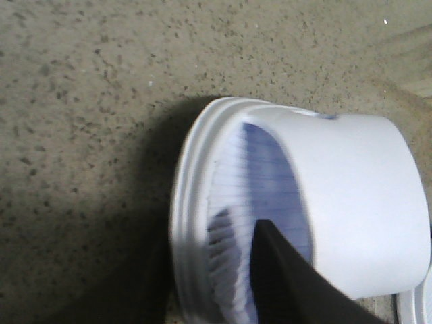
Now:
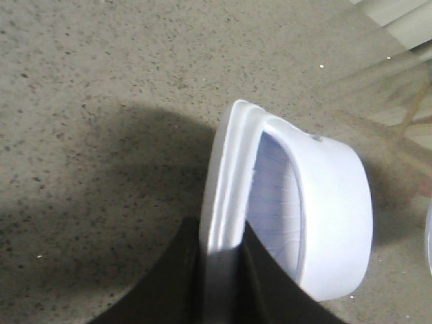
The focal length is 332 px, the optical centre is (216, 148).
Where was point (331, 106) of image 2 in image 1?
[393, 72]
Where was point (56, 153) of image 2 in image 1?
[55, 121]
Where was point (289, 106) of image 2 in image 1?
[351, 70]
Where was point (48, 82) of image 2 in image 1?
[45, 11]
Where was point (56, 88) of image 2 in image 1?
[56, 20]
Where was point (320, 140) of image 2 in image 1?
moved
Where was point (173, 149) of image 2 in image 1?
hidden
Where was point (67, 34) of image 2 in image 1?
out of view
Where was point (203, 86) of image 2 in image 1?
[255, 36]
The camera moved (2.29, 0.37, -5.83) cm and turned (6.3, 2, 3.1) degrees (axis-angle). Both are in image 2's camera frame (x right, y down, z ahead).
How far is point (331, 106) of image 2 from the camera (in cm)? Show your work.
Same point in image 1: (393, 72)
Lens distortion: small
With the camera's turn undone = (393, 72) rotated by (-6.3, -2, -3.1) degrees = (372, 102)
Disparity in x = 372 − 331 = 41 px
Pixels from centre = 372 − 216 = 156 px
Depth = (focal length × move right − pixels from centre × move ahead) ÷ disparity = (332 × 2.29 − 156 × (-5.83)) ÷ 41 = (760.28 − (-909.48)) ÷ 41 = 1669.76 ÷ 41 = 40.7 cm
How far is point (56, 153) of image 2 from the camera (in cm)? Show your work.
Same point in image 1: (55, 121)
Lens distortion: small
With the camera's turn undone = (55, 121) rotated by (-6.3, -2, -3.1) degrees = (40, 167)
Disparity in x = 40 − 56 = -16 px
Pixels from centre = 40 − 216 = -176 px
Depth = (focal length × move right − pixels from centre × move ahead) ÷ disparity = (332 × 2.29 − (-176) × (-5.83)) ÷ (-16) = (760.28 − 1026.08) ÷ (-16) = -265.8 ÷ (-16) = 16.6 cm
